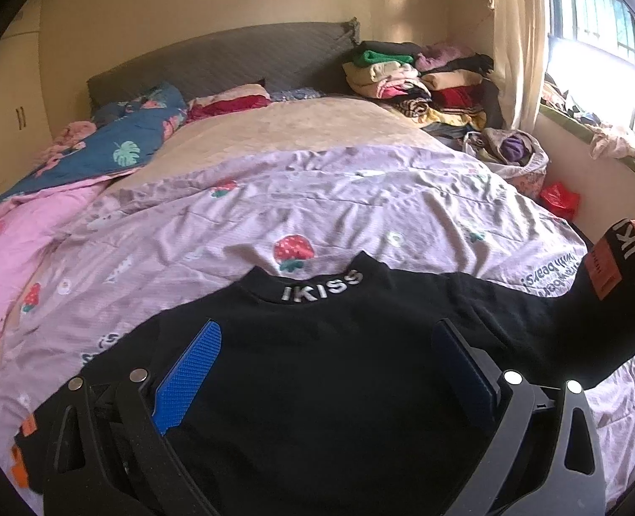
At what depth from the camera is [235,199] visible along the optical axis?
17.97 inches

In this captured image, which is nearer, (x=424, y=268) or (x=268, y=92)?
(x=424, y=268)

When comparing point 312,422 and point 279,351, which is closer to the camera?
point 312,422

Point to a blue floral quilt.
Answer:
(111, 152)

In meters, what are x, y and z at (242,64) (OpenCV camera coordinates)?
(-0.526, -1.327, 1.362)

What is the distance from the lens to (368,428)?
0.17 metres

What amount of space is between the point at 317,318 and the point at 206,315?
0.12 metres

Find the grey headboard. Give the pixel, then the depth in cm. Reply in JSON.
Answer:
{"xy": [224, 64], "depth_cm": 133.3}

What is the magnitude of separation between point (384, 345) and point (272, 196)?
336 mm

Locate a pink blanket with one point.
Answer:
(27, 240)

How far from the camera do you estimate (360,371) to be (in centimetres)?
21.2

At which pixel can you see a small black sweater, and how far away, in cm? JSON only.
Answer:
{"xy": [325, 362], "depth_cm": 21.9}

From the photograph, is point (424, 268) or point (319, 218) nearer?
point (424, 268)

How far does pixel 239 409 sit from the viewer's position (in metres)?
0.18

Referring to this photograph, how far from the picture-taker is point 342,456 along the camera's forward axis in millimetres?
152

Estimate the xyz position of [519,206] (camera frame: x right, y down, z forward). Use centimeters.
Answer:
(42.3, -10.5, 41.4)

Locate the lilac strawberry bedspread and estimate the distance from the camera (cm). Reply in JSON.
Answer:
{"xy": [346, 202], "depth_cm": 43.6}

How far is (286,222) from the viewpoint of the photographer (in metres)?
0.39

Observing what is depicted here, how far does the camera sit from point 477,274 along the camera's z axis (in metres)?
0.29

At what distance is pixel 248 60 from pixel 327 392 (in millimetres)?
1937

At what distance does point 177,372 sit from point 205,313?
0.649 ft

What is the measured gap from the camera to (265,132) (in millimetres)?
862
